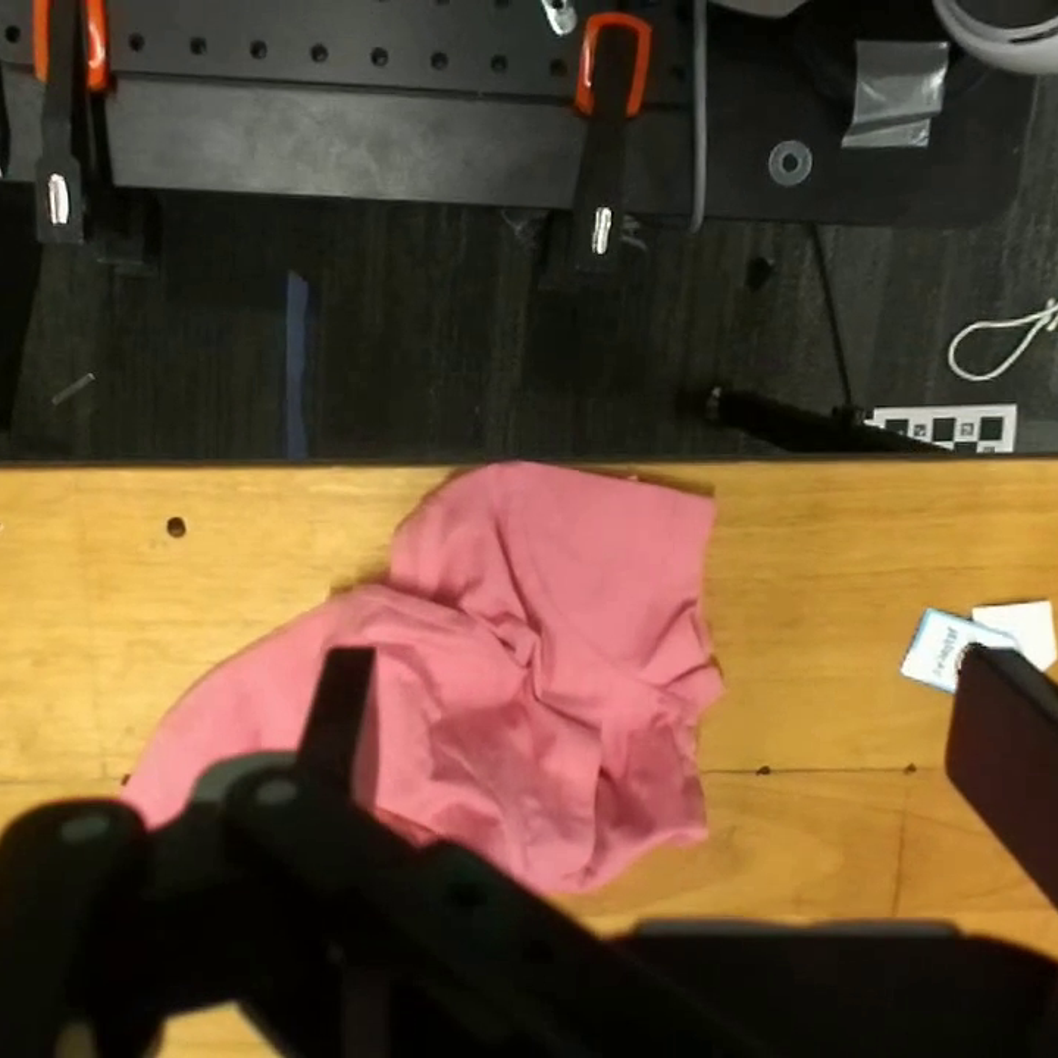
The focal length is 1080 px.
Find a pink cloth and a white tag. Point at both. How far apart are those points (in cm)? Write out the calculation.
Pink cloth: pixel (529, 622), depth ≈ 45.8 cm
White tag: pixel (941, 634), depth ≈ 47.9 cm
Offset across the image ≈ 18.4 cm
Depth offset = 47.9 - 45.8 = 2.1 cm
Straight-line distance = √(offset across the image² + depth offset²) = √(18.4² + 2.1²) = 18.5 cm
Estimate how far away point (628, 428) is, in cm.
139.4
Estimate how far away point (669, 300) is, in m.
1.358
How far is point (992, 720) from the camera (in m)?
0.148
